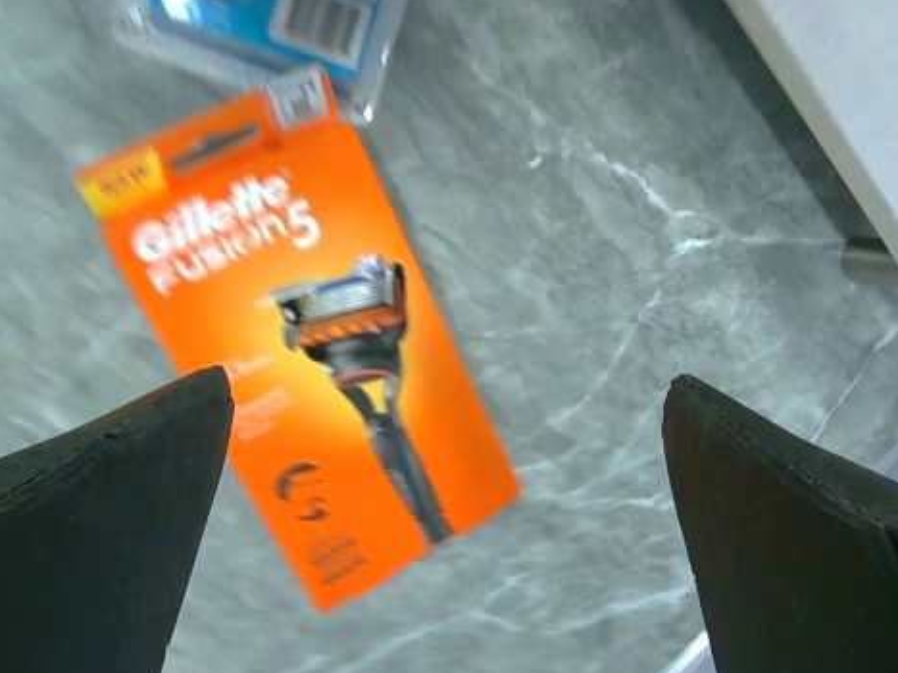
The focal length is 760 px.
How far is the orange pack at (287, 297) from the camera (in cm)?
30.4
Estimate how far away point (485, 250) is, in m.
0.339
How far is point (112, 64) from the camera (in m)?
0.283
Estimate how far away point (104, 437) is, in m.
0.106
